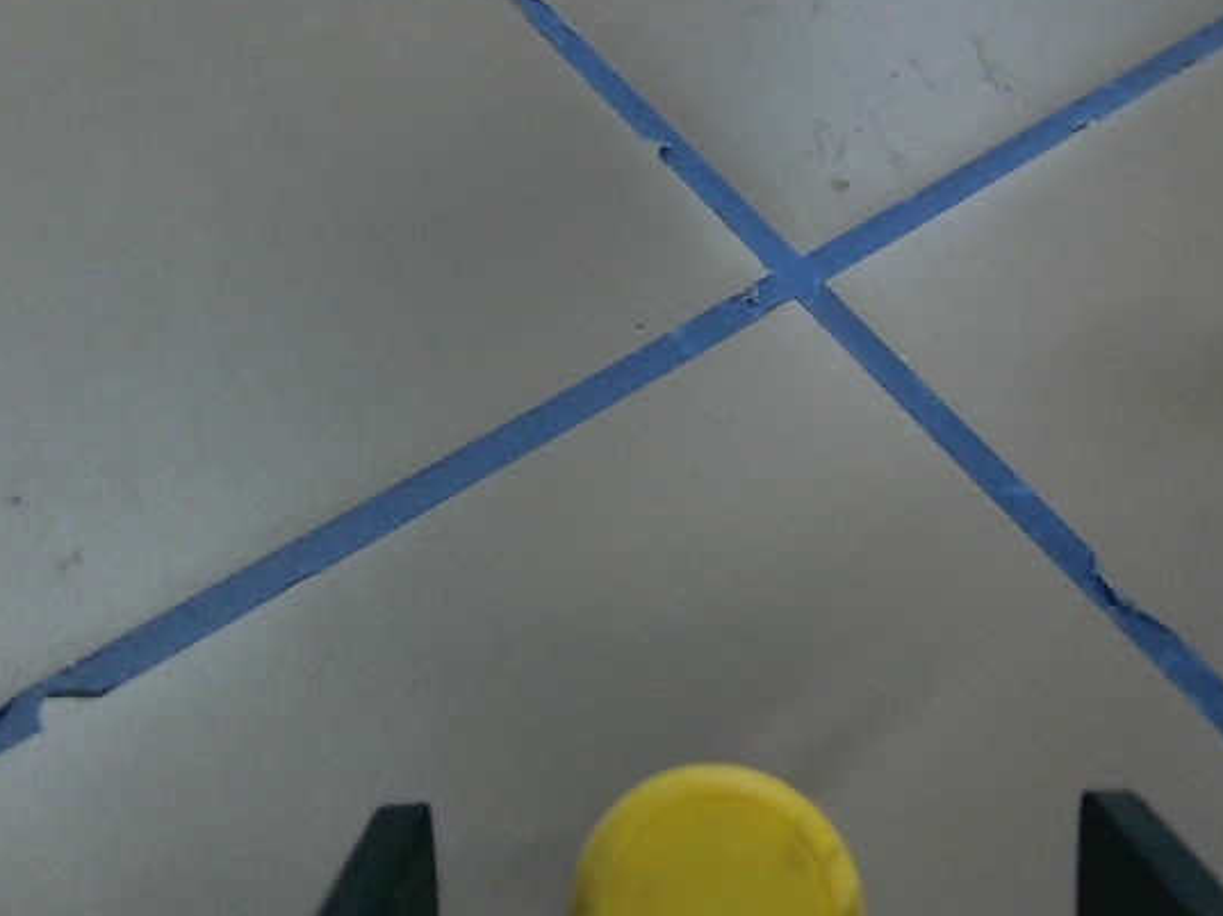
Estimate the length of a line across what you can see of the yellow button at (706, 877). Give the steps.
Physical size ~ 3.6 cm
Edge pixels: (579, 877), (857, 877)
Size in the image = 857 - 579 = 278 px
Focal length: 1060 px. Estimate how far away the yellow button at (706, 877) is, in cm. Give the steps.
Distance = focal length * physical size / size in the image = 1060 * 3.6 / 278 = 13.7 cm
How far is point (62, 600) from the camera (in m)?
0.229
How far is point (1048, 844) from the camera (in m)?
0.215
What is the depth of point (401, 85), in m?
0.316
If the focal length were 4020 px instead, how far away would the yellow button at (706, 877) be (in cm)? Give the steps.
Distance = focal length * physical size / size in the image = 4020 * 3.6 / 278 = 52.1 cm
